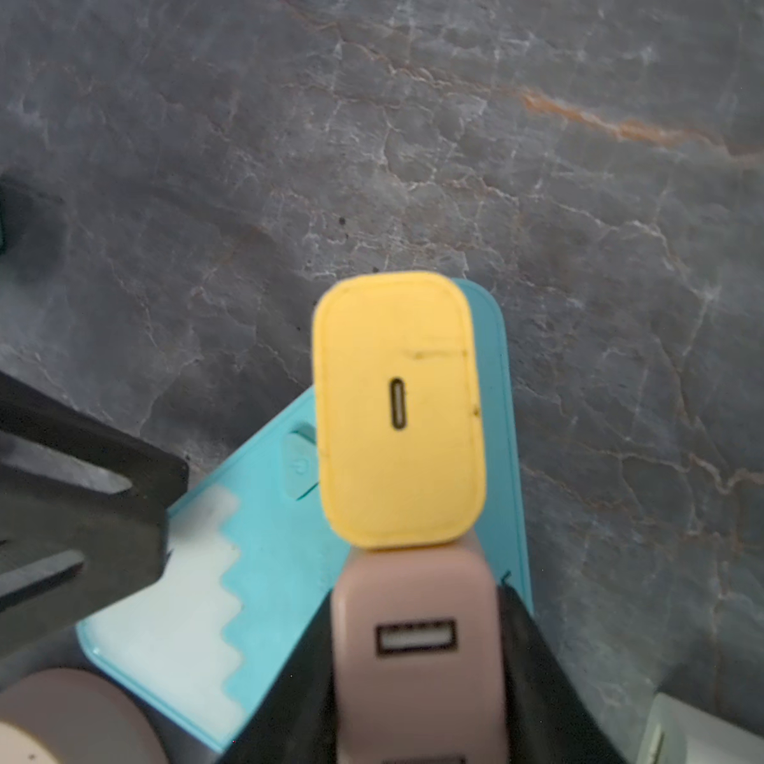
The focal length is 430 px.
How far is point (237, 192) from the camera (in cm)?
16.7
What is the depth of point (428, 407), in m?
0.070
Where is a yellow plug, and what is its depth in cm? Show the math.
Pixel: (395, 361)
Edges: (316, 416), (479, 404)
Apparent size = sqrt((479 - 316)^2 + (416 - 404)^2) = 163 px
Real size: about 2.7 cm
Distance = focal length * real size / apparent size = 430 * 2.7 / 163 = 7.1 cm
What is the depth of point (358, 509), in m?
0.068
